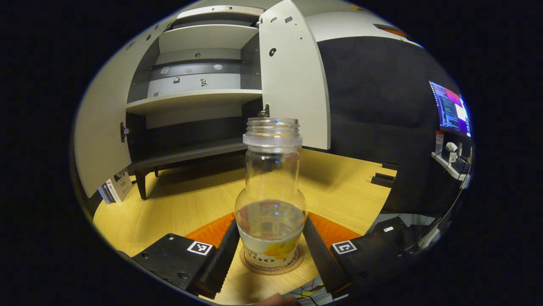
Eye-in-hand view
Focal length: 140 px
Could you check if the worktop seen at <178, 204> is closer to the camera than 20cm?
no

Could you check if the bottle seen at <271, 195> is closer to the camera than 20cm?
yes

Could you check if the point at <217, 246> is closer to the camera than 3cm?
no

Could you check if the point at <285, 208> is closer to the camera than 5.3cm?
no

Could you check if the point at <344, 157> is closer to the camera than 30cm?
no

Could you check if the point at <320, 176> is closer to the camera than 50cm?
yes

